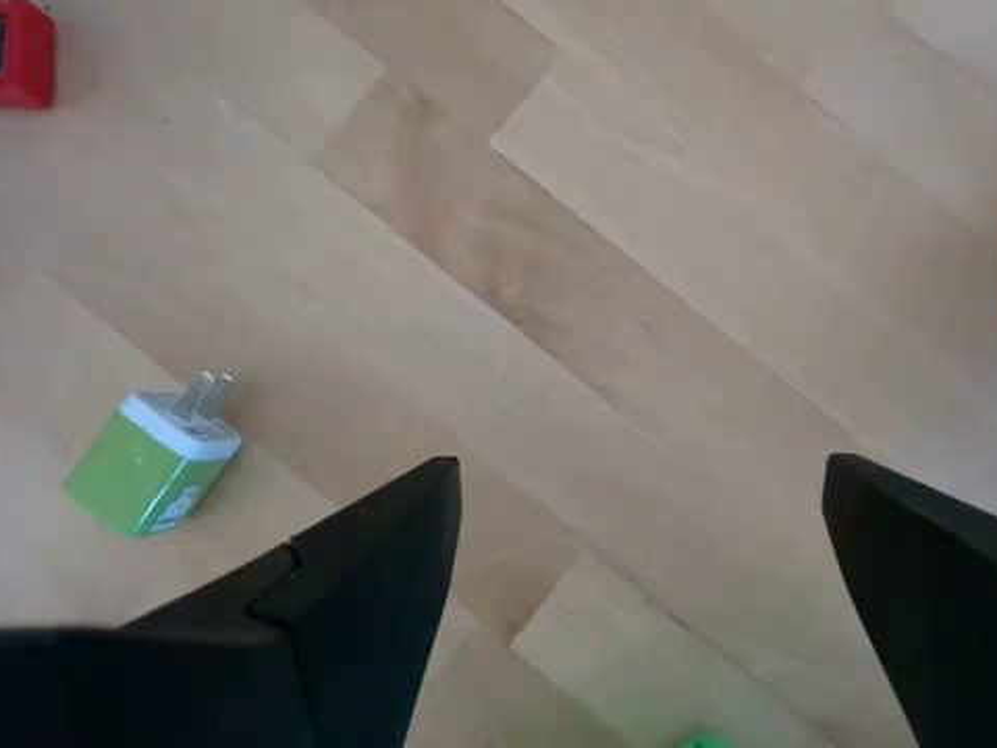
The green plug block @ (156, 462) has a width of 0.038m.
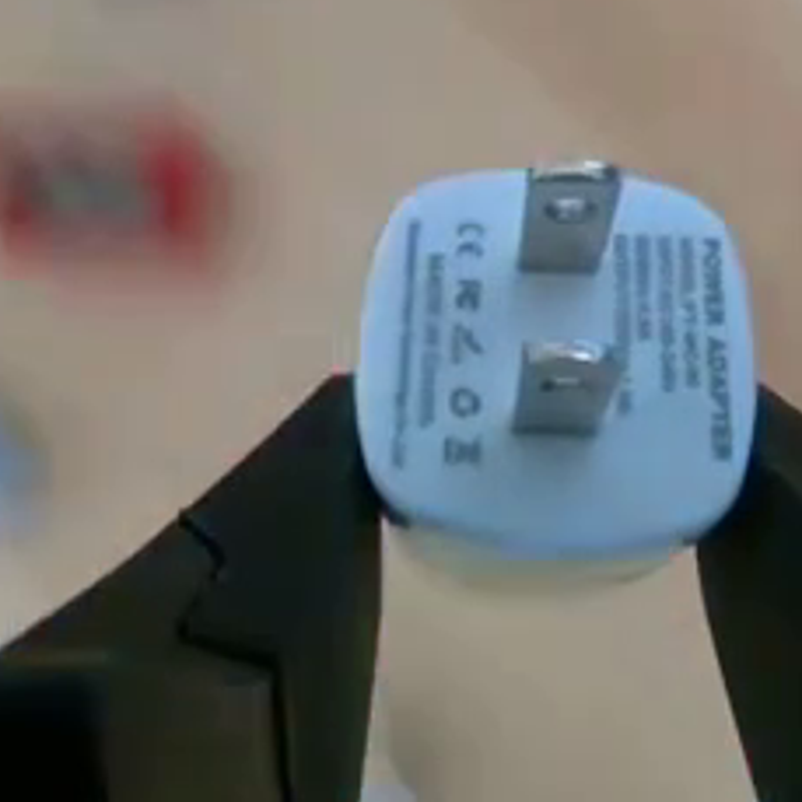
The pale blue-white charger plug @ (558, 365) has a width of 0.030m.
